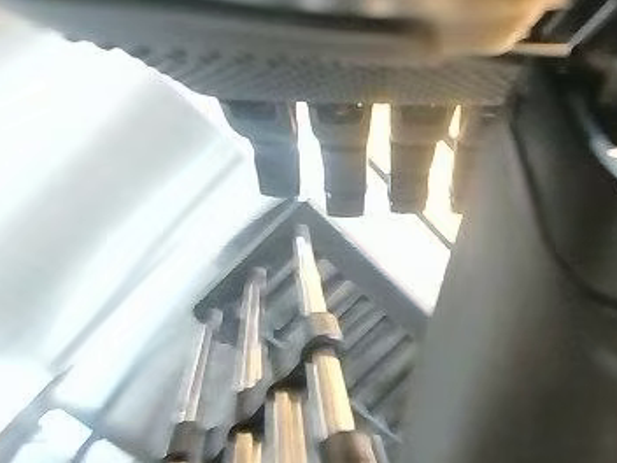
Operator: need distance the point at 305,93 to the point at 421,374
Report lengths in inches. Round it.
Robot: 2 inches
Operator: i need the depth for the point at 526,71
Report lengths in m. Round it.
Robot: 0.06 meters
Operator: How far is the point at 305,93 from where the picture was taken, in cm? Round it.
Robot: 8 centimeters
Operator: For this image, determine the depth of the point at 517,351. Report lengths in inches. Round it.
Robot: 2 inches
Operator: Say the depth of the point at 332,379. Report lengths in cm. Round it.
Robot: 14 centimeters
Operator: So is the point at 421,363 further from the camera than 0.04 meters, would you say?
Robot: yes
